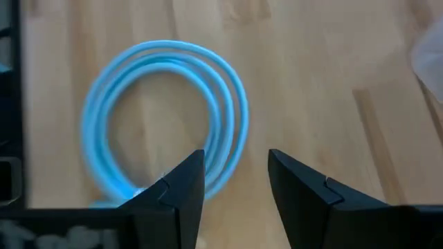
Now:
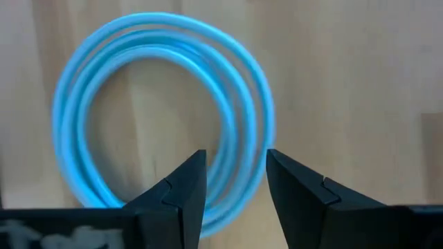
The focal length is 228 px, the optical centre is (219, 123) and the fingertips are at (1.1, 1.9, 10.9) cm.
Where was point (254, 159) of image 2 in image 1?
[233, 141]
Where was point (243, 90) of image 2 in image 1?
[226, 91]
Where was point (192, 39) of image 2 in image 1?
[188, 57]
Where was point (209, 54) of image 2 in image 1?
[201, 66]
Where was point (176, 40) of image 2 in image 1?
[175, 56]
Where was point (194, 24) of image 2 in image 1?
[190, 46]
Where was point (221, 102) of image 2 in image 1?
[209, 99]
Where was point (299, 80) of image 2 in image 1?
[264, 81]
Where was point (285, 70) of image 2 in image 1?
[254, 75]
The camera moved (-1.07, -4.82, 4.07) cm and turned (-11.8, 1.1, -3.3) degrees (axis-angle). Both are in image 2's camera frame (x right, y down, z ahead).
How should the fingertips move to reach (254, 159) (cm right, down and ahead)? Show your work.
In image 1: (233, 141)
Lens distortion: small
Without the rotation = (233, 141) rotated by (11.8, -1.1, 3.3) degrees = (229, 95)
Shift in y = 95 - 159 = -64 px
Pixels from centre = 95 - 123 = -28 px
Depth = (focal length * move down - pixels from centre * move ahead) / shift = (228 * (-4.82) - (-28) * 4.07) / (-64) = (-1098.96 - (-113.96)) / (-64) = -985 / (-64) = 15.4 cm
Right of the camera = (x - centre x) * depth / focal length = (254 - 219) * 15.4 / 228 = 2.4 cm
Down from the camera = (y - centre y) * depth / focal length = (159 - 123) * 15.4 / 228 = 2.4 cm
From the fingertips = (right, down, depth) - fingertips = (2.4, 2.4, 15.4) - (1.1, 1.9, 10.9) = (1.3, 0.5, 4.5) cm
Between the fingers? no
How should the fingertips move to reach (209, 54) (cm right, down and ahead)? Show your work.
In image 1: (201, 66)
Lens distortion: small
Without the rotation = (201, 66) rotated by (11.8, -1.1, 3.3) degrees = (200, 11)
Shift in y = 11 - 54 = -43 px
Pixels from centre = 11 - 123 = -112 px
Depth = (focal length * move down - pixels from centre * move ahead) / shift = (228 * (-4.82) - (-112) * 4.07) / (-43) = (-1098.96 - (-455.84)) / (-43) = -643.12 / (-43) = 15.0 cm
Right of the camera = (x - centre x) * depth / focal length = (209 - 219) * 15.0 / 228 = -0.7 cm
Down from the camera = (y - centre y) * depth / focal length = (54 - 123) * 15.0 / 228 = -4.5 cm
From the fingertips = (right, down, depth) - fingertips = (-0.7, -4.5, 15.0) - (1.1, 1.9, 10.9) = (-1.8, -6.4, 4.1) cm
Between the fingers? no
